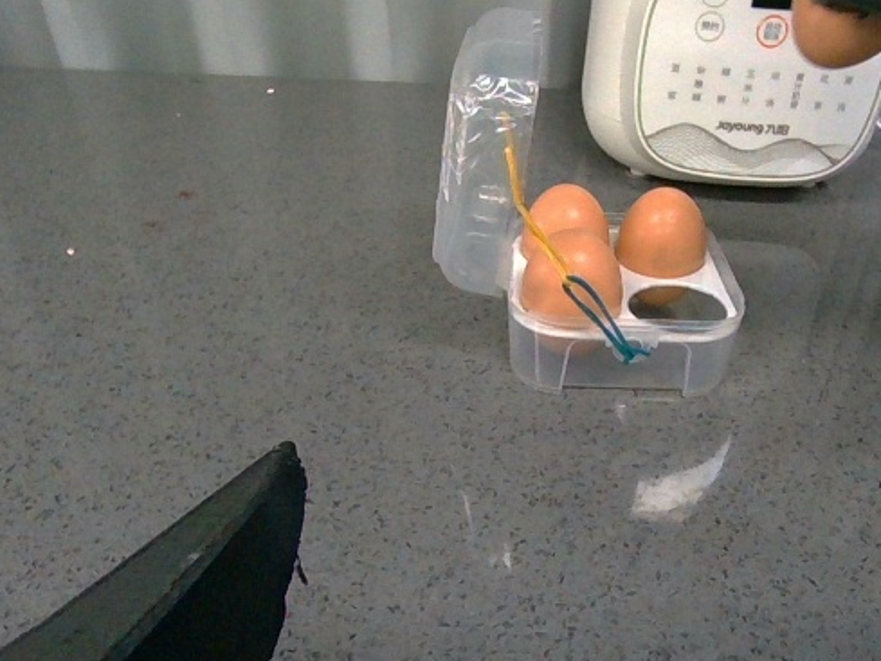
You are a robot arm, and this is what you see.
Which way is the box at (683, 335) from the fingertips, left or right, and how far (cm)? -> 5.3 cm right, more or less.
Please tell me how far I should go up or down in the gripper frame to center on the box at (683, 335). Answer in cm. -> It's 8.4 cm down.
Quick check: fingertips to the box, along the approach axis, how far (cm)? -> It's 17.4 cm.
